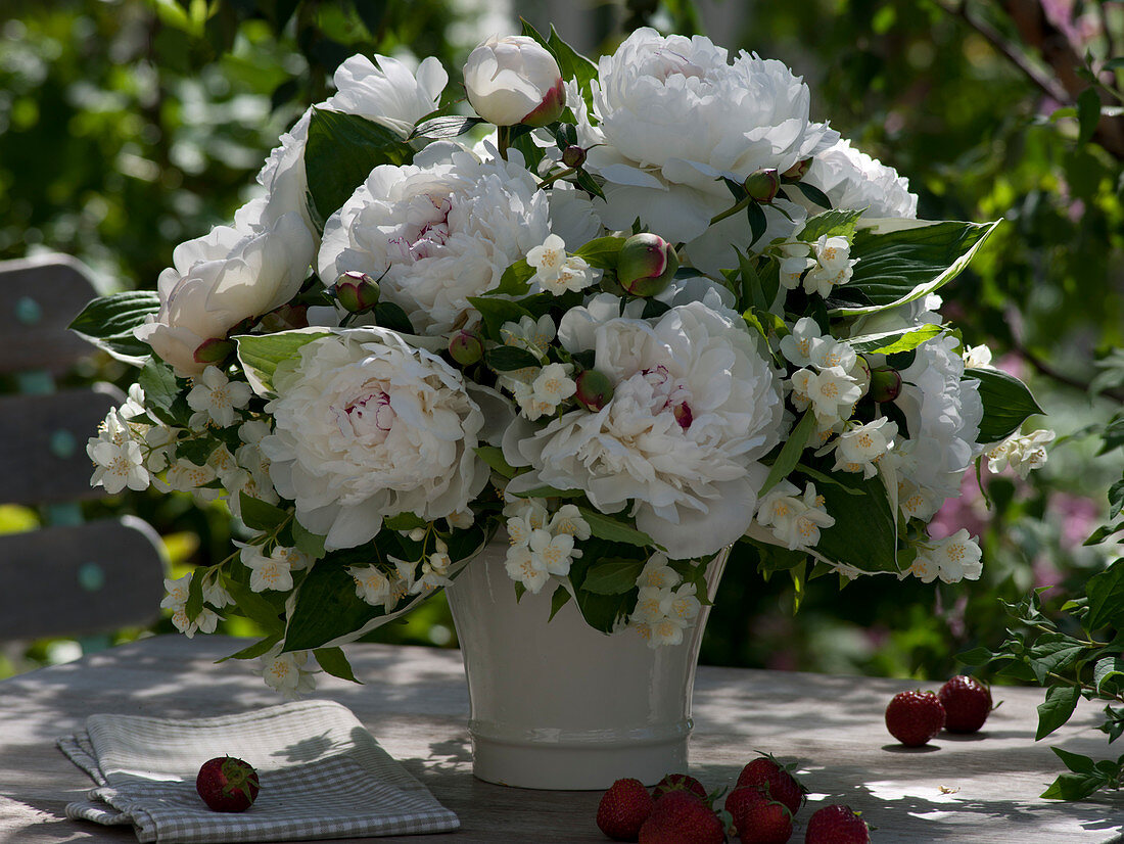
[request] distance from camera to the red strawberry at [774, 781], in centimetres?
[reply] Roughly 99.2 centimetres from the viewpoint.
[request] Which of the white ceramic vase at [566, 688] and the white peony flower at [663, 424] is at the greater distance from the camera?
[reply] The white ceramic vase lies farther out.
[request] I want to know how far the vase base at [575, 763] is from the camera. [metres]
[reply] The camera is 1.051 metres from the vase base at [575, 763].
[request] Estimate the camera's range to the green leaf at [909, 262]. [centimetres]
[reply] Its depth is about 100.0 centimetres.
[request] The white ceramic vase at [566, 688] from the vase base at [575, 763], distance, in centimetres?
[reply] Best guess: 4.8 centimetres.
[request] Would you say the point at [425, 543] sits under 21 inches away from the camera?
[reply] no
